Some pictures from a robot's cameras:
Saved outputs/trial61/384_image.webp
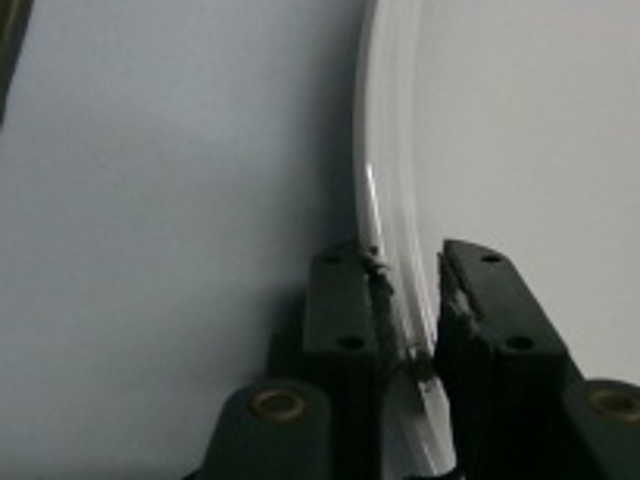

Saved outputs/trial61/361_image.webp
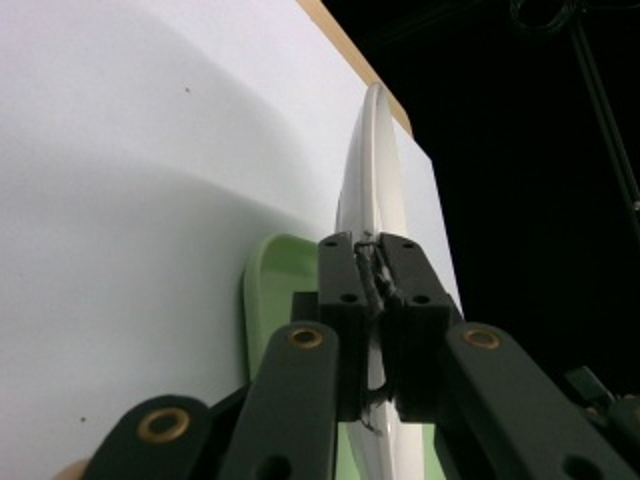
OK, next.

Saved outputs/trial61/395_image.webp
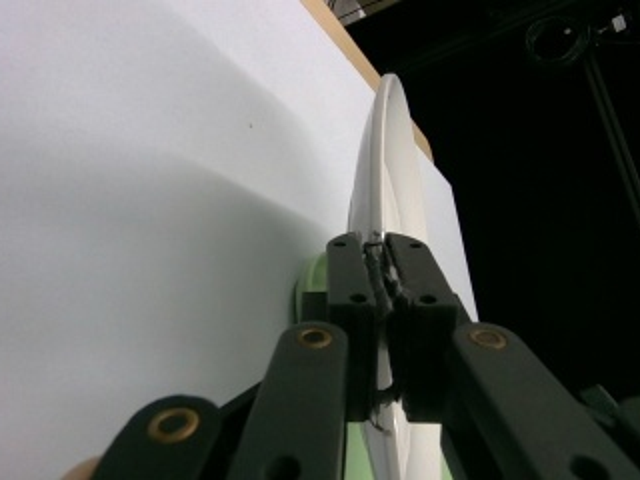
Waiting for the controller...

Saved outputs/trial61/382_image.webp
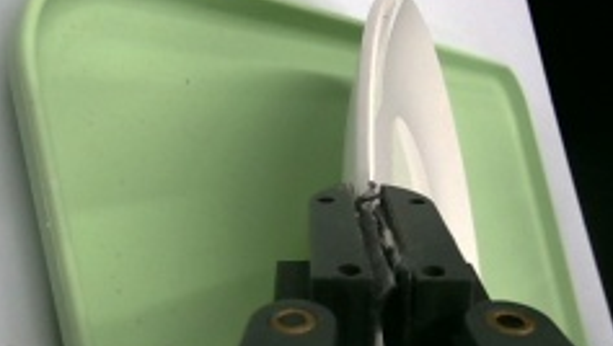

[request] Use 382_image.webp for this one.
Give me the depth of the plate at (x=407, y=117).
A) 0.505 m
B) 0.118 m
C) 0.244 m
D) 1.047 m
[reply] C
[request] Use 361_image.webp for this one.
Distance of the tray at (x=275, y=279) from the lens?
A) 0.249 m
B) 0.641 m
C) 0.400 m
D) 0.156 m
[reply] A
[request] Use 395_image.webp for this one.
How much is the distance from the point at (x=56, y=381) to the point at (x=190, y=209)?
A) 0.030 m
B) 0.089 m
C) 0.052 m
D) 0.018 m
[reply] B
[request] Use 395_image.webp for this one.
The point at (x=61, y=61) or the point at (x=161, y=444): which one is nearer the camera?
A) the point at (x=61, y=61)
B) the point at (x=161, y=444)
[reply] B
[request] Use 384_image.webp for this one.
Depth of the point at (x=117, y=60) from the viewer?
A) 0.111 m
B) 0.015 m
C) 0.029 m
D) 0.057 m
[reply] A
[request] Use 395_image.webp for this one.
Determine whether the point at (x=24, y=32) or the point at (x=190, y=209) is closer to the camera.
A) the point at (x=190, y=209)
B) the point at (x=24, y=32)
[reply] B
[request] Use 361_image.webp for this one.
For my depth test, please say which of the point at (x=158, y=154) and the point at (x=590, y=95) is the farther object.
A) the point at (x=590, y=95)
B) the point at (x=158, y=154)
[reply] A
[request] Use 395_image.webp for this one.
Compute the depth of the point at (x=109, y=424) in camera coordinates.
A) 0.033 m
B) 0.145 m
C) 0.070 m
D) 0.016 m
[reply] B
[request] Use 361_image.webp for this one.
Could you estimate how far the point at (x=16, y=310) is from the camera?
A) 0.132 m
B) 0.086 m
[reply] A
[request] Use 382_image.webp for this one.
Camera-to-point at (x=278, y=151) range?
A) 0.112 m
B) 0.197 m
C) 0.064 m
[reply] B
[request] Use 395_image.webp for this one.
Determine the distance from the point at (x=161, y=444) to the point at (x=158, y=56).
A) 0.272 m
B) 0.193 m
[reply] B
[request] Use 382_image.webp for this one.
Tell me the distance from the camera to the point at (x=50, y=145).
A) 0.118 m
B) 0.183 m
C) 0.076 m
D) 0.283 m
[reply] A
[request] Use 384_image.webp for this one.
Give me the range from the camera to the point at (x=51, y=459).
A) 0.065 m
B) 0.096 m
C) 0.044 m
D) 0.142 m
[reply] B
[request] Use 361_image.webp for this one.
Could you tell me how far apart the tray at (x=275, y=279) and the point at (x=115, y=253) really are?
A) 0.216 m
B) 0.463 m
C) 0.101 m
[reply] C
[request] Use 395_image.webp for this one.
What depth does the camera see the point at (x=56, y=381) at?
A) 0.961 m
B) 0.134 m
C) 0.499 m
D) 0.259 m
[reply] B
